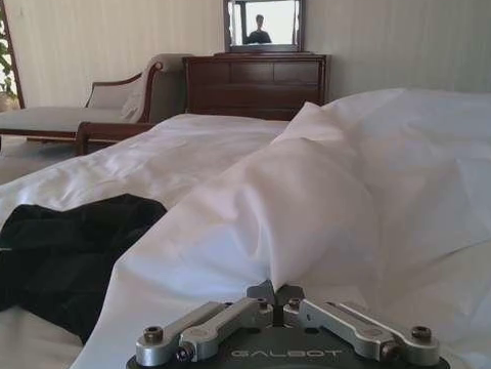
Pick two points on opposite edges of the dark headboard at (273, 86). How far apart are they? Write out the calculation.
Physical size ≈ 111.3 cm
Edges: (187, 86), (325, 86)
Apparent size = 325 − 187 = 138 px
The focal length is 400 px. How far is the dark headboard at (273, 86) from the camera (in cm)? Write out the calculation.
Depth = focal length × physical size / apparent size = 400 × 111.3 / 138 = 322.6 cm
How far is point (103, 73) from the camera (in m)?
3.942
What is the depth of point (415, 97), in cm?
50.4
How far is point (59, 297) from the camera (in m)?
0.460
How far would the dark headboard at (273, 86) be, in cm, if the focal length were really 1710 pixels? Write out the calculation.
Depth = focal length × physical size / apparent size = 1710 × 111.3 / 138 = 1379.2 cm
